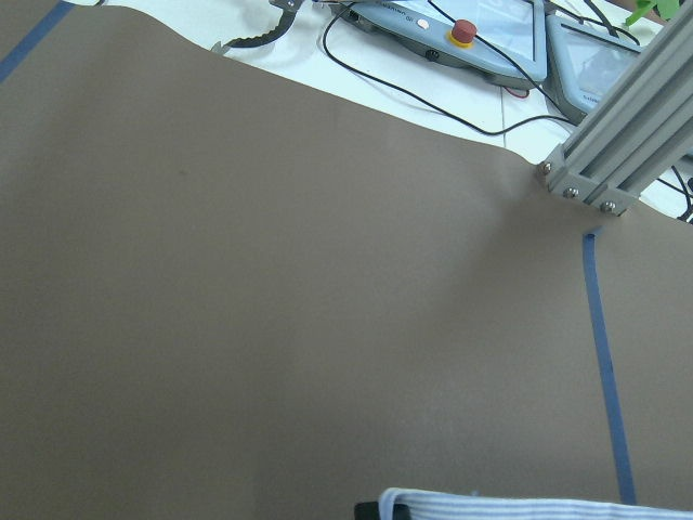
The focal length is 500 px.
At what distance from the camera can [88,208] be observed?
0.26 meters

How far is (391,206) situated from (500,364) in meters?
0.12

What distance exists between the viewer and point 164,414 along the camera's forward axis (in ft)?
0.72

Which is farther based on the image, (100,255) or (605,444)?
(605,444)

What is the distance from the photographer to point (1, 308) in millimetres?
224

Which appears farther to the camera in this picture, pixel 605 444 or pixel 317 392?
pixel 605 444

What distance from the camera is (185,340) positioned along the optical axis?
0.790 feet

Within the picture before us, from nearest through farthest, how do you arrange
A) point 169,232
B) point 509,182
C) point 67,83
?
point 169,232 → point 67,83 → point 509,182

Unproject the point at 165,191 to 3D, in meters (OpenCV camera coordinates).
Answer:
(-0.103, -0.041, 0.285)

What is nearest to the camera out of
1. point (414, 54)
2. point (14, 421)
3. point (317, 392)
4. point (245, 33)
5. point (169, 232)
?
point (14, 421)

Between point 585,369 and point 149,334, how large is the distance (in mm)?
246

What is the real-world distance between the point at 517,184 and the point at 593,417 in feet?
0.57

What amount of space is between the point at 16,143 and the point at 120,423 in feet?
0.55

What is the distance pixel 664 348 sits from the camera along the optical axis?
0.33m

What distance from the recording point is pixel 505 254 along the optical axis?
337mm

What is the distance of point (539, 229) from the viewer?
360 mm

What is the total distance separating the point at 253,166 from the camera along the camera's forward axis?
1.033ft

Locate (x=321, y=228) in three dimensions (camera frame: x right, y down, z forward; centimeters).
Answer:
(-1.6, -2.1, 30.4)

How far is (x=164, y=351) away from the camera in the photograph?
0.770 feet

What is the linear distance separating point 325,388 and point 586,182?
250 millimetres

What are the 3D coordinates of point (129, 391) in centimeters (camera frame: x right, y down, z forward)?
(-9.5, 5.6, 22.1)

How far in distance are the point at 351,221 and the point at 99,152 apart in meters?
0.15

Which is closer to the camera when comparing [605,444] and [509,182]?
[605,444]
